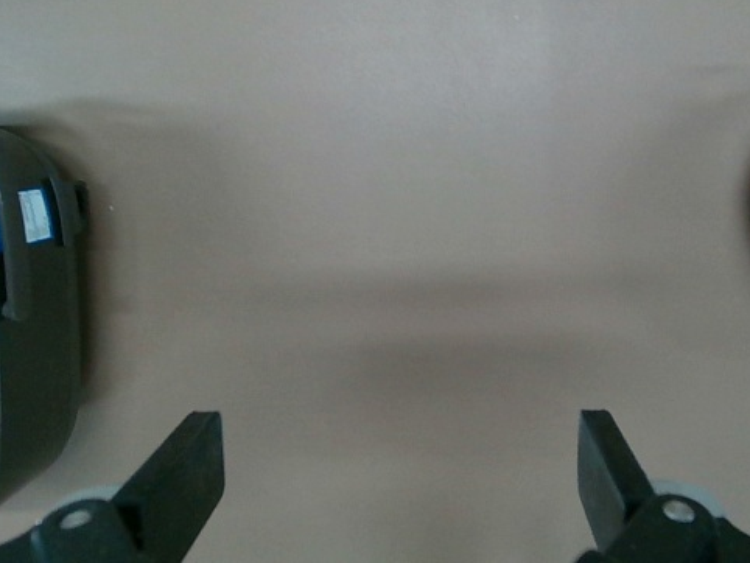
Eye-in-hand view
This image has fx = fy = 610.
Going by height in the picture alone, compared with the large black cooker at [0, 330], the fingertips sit lower.
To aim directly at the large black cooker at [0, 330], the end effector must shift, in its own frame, down.
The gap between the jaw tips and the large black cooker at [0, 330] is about 44.6cm.
